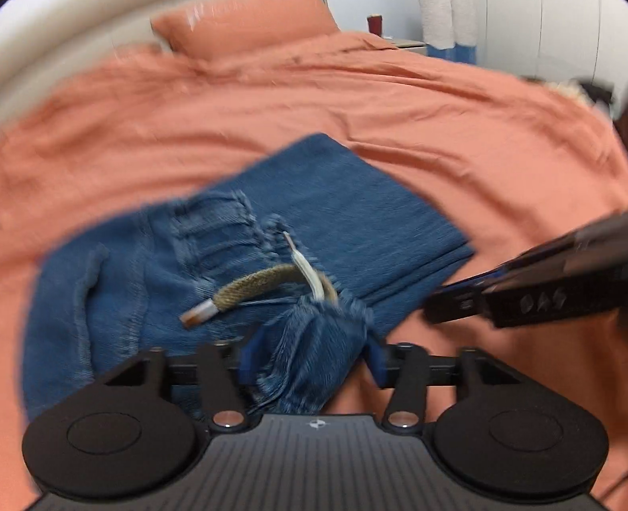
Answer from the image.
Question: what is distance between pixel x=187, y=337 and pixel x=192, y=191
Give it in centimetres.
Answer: That's roughly 18.7 cm.

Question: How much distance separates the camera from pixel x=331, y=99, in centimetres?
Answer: I'd estimate 40.5 cm.

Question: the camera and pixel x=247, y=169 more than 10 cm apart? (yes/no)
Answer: yes

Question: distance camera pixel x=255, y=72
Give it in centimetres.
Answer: It's roughly 60.8 cm from the lens.

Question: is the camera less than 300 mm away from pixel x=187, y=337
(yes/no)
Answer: yes

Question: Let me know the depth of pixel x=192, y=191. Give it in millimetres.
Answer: Its depth is about 291 mm.

